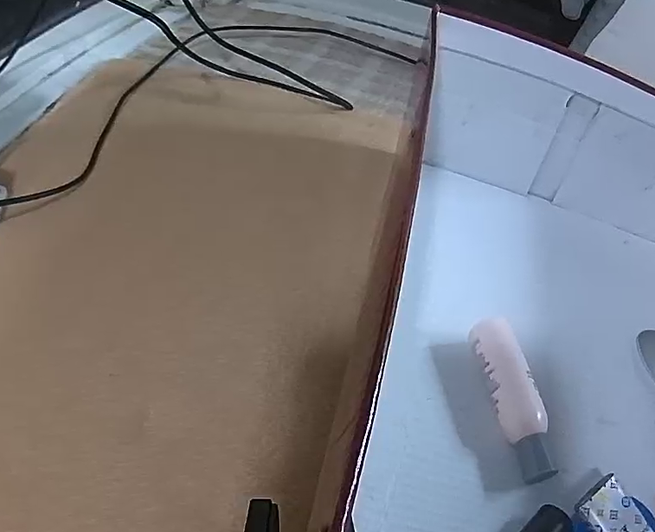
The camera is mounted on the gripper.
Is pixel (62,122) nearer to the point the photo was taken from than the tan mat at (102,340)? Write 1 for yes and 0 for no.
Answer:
0
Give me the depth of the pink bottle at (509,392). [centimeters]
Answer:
20.4 cm
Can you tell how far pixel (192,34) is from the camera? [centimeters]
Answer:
42.5 cm
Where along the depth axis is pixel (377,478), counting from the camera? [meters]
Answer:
0.189 m
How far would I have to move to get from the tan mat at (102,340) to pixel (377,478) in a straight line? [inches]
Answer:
5.2 in
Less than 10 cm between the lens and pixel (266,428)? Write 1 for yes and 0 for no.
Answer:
0
